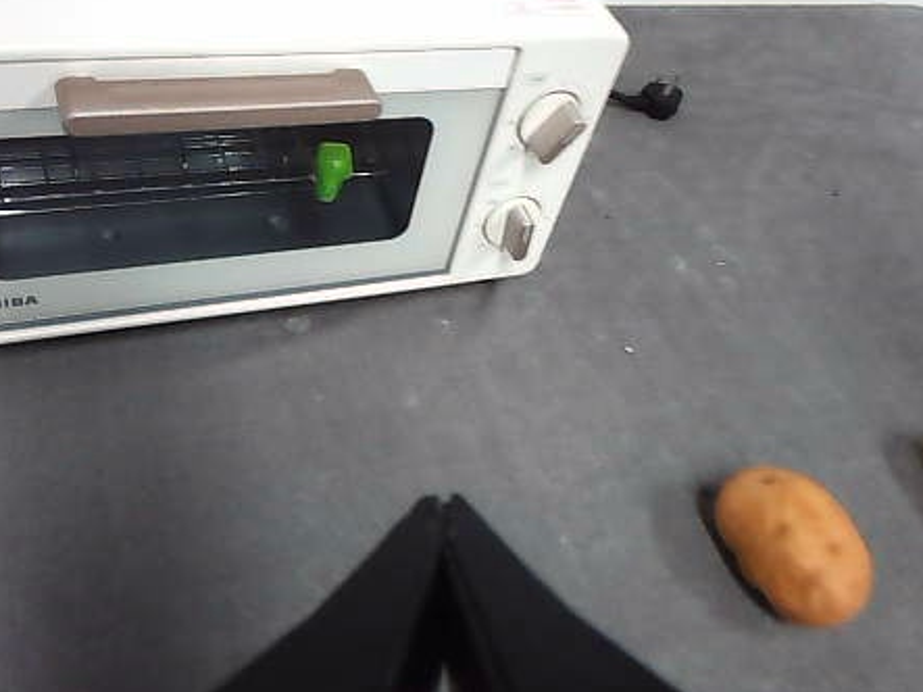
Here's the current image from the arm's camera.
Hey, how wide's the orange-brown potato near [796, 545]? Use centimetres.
Approximately 6 cm.
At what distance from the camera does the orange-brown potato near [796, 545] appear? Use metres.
Depth: 0.49 m.
